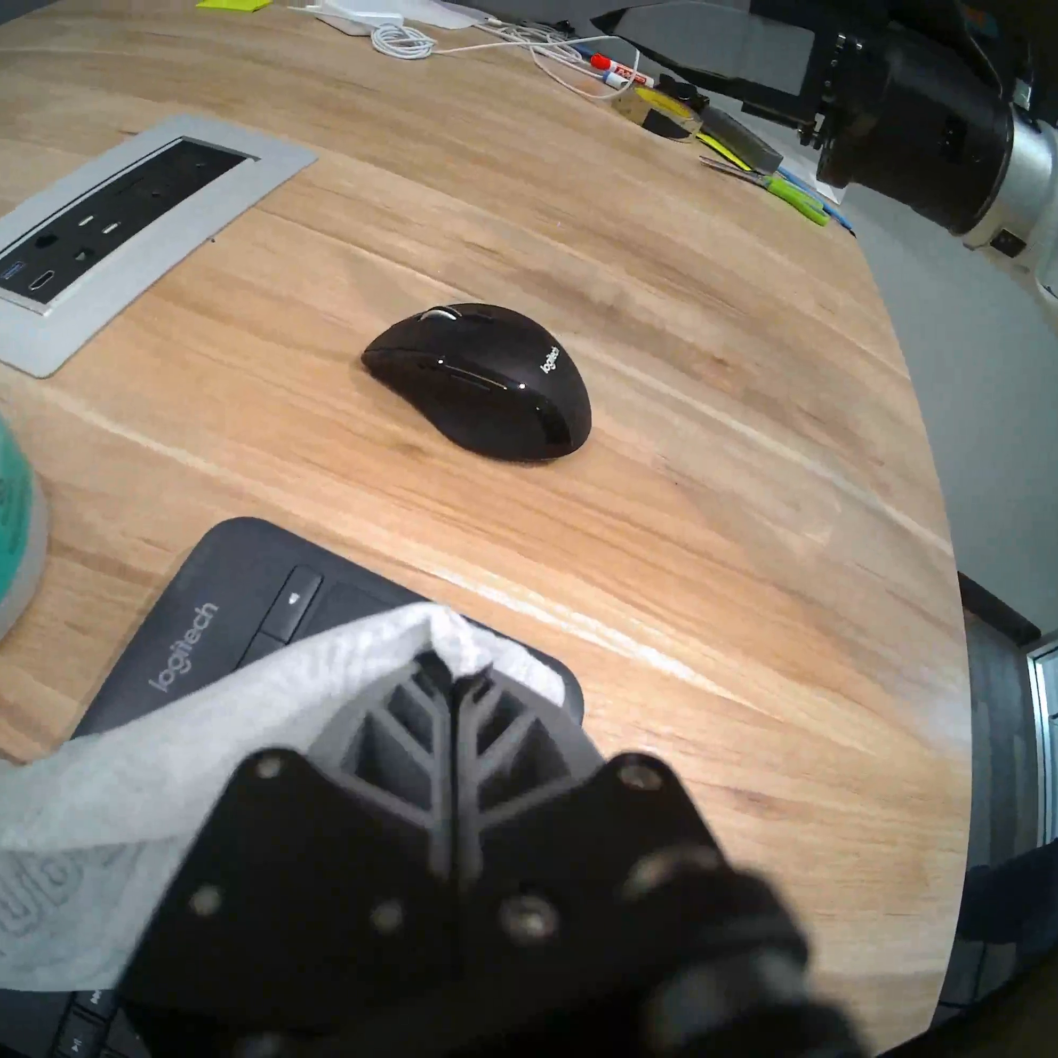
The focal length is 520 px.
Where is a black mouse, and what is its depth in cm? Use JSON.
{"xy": [482, 381], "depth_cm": 20.6}
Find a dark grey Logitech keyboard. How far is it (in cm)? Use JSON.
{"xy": [213, 620], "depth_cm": 14.9}
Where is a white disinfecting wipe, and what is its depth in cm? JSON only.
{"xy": [109, 807], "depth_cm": 11.3}
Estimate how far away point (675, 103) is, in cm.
56.4
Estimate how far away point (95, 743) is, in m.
0.12
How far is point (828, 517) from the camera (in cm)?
27.4
